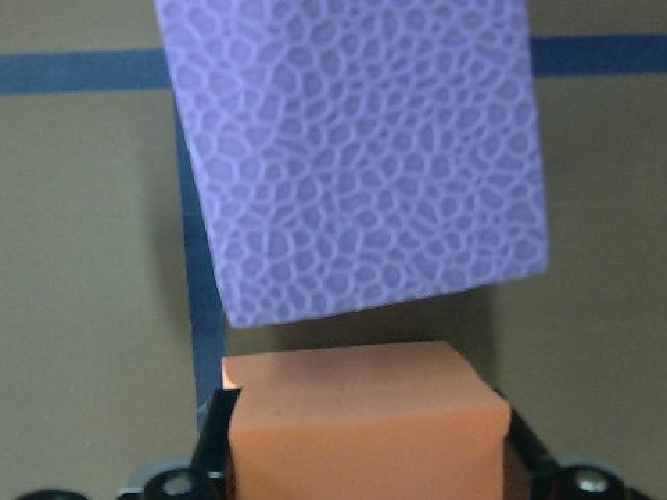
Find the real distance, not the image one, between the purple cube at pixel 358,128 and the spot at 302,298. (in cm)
3.1 cm
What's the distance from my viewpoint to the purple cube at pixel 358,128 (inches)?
4.3 in
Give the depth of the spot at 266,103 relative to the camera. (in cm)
10.8 cm
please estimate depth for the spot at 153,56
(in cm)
16.6 cm
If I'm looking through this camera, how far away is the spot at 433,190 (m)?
0.113 m
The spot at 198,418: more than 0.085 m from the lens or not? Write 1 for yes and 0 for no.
1
